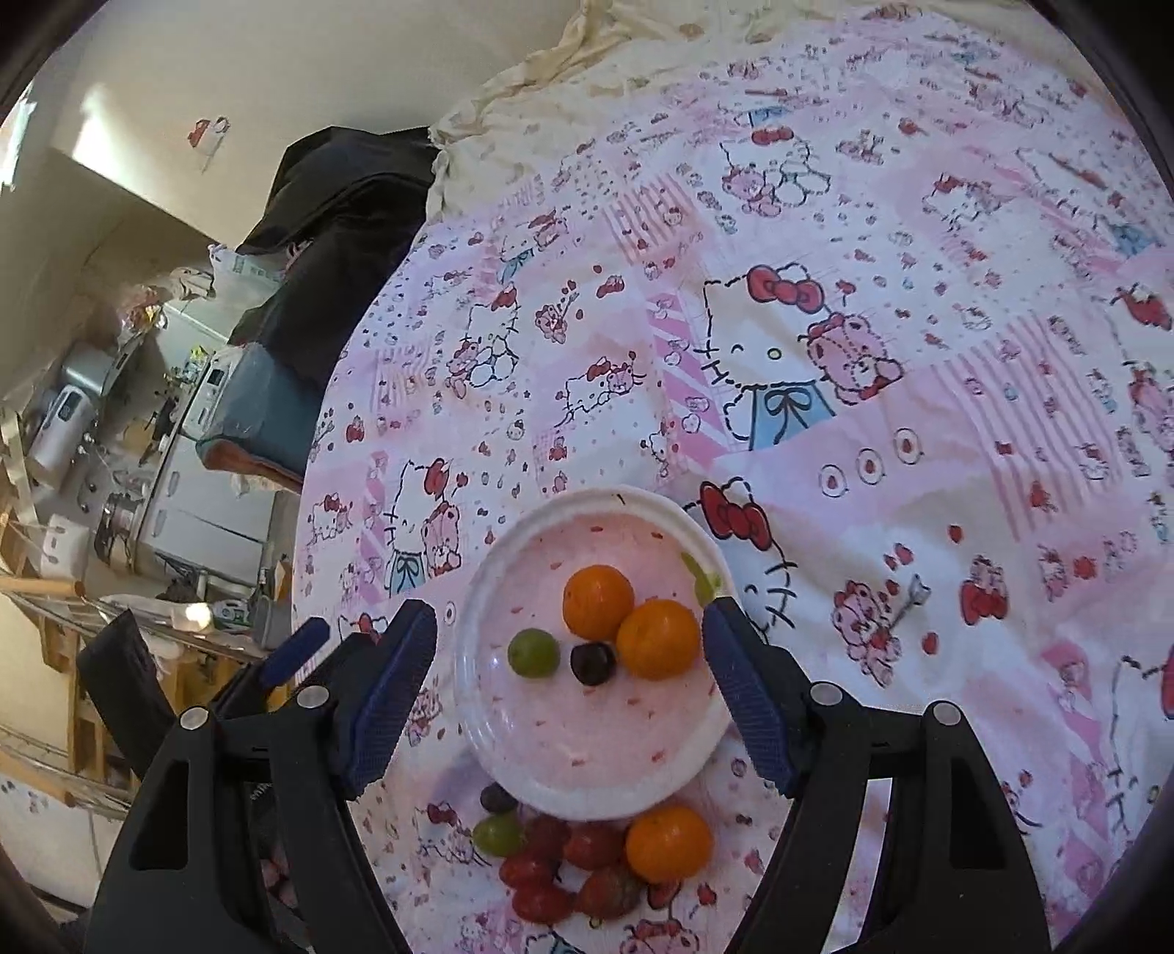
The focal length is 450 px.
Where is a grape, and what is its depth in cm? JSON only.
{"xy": [532, 654], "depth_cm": 26.2}
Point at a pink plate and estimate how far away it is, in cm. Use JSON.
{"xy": [580, 753], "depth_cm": 23.8}
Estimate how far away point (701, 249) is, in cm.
30.3
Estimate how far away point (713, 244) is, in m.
0.296
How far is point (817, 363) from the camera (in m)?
0.218
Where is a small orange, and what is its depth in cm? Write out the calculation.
Pixel: (596, 594)
Edge pixels: (598, 564), (598, 641)
Size in pixels = 641 − 564 = 77 px
Real size ≈ 4.3 cm
Distance from the camera = focal length × real size / size in pixels = 450 × 4.3 / 77 = 25.1 cm
